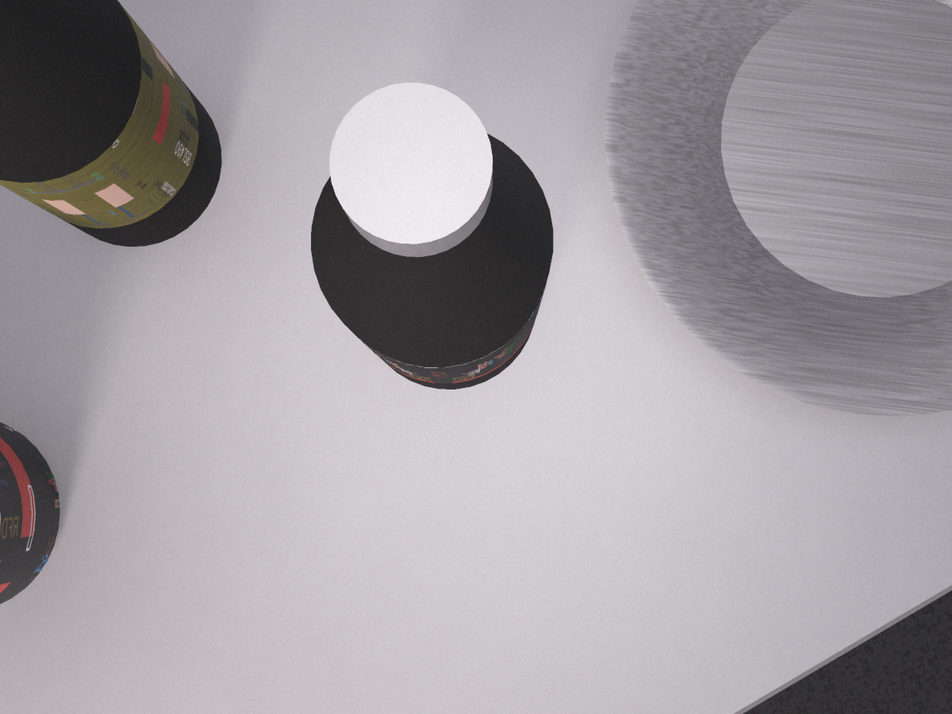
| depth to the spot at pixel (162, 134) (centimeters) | 42 |
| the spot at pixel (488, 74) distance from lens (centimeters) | 50 |
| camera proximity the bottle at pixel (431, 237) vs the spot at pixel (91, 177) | bottle at pixel (431, 237) |
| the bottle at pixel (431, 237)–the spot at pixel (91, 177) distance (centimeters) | 16 |
